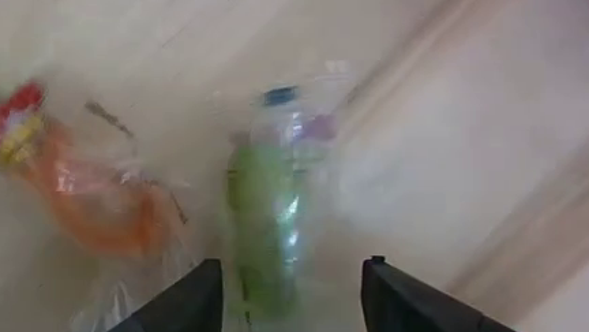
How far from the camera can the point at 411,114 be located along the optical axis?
12.7 cm

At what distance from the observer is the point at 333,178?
0.12 meters

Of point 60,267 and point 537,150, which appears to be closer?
point 60,267

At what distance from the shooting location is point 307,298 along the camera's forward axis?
0.389ft

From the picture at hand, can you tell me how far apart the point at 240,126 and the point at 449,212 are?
62 mm

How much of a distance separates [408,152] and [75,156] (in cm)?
9.0

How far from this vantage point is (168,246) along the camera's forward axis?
0.11 m

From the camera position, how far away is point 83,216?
0.11 metres

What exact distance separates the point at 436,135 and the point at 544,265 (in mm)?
48

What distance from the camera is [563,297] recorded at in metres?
0.13

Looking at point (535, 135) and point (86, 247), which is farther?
point (535, 135)

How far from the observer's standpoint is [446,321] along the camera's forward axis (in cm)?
7.3

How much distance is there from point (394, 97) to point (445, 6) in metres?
0.03

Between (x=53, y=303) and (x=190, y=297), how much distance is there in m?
0.05

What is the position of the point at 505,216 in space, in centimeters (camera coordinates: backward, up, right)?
(-12.9, -1.4, 5.9)

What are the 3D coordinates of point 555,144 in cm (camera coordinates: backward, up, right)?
(-13.2, 0.6, 7.3)

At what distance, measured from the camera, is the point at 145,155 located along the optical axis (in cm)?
11.5

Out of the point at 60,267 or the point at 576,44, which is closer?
the point at 60,267

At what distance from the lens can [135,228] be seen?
113 millimetres

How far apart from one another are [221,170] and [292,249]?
2.9cm

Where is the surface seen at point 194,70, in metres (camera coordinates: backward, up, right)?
(-0.119, 0.026, -0.027)
